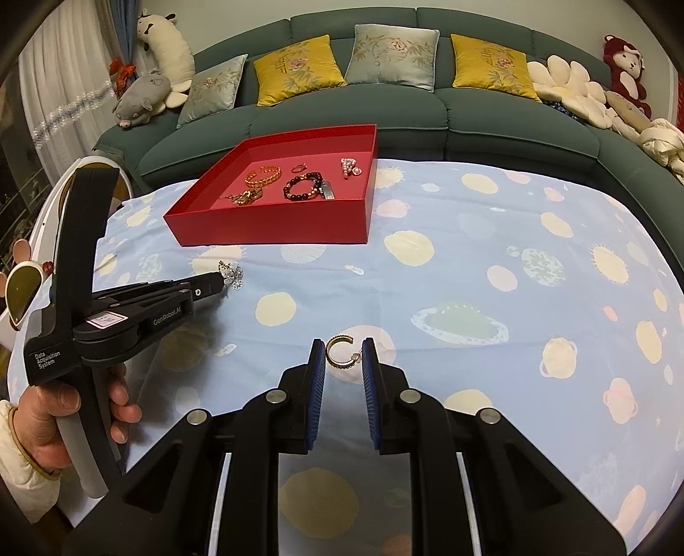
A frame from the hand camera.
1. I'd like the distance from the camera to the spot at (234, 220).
~9.6 inches
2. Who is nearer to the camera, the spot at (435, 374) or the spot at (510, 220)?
the spot at (435, 374)
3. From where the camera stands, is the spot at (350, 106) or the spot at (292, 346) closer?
the spot at (292, 346)
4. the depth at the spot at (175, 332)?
~7.9 inches
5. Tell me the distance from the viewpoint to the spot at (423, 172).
~12.9 inches
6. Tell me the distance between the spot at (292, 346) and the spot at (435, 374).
~4.0 inches
